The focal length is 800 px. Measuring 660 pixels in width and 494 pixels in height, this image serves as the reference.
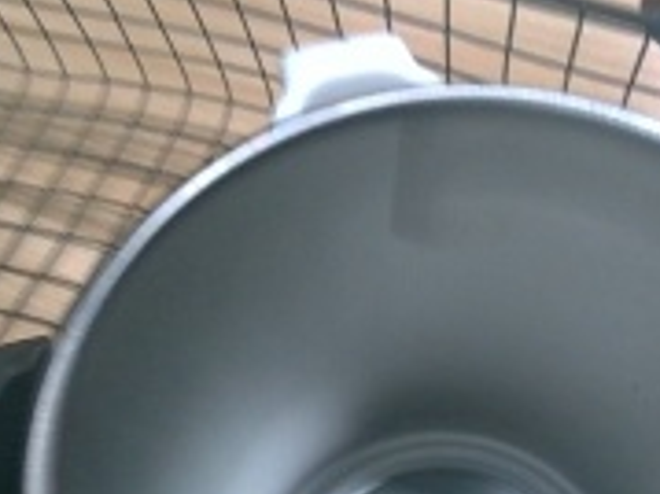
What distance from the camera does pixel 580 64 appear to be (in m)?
0.249

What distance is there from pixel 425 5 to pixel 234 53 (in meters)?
0.064

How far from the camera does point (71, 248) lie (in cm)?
22.1

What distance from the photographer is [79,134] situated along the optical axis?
244 millimetres

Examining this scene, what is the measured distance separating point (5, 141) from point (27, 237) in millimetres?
37

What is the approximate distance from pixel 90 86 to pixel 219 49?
0.136 ft

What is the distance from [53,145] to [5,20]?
0.206 feet

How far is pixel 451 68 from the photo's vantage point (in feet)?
0.819

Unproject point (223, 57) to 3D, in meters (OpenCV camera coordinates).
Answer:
(-0.033, -0.059, 0.261)

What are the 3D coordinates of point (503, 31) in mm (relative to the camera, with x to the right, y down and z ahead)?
(55, -68, 257)

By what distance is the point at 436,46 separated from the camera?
0.254m

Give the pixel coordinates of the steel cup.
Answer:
[484, 433]

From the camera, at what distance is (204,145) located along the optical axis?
239mm

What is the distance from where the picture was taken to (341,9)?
10.52 inches

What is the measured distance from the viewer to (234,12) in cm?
27.0
